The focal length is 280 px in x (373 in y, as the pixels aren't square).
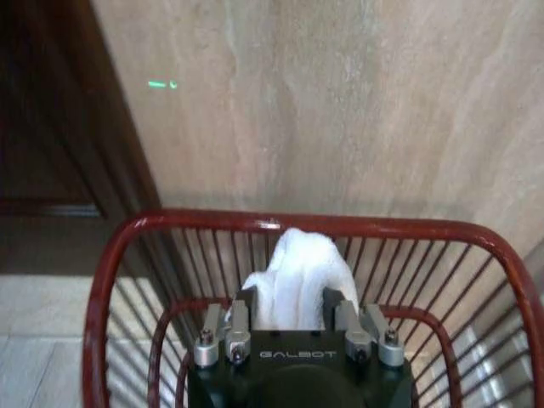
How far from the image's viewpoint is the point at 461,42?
222 mm

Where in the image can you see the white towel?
(297, 272)

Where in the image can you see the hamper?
(137, 246)

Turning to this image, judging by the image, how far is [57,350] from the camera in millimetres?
735

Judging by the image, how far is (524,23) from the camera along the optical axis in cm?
21.3

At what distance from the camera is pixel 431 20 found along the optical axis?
0.215 m

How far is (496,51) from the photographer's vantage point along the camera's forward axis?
225 millimetres

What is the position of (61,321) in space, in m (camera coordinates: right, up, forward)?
(-0.580, -0.232, 0.750)

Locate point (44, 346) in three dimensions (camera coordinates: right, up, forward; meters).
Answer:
(-0.615, -0.277, 0.737)

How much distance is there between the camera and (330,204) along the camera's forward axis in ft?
1.083

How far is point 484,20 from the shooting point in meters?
0.213

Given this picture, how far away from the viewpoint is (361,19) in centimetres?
21.5
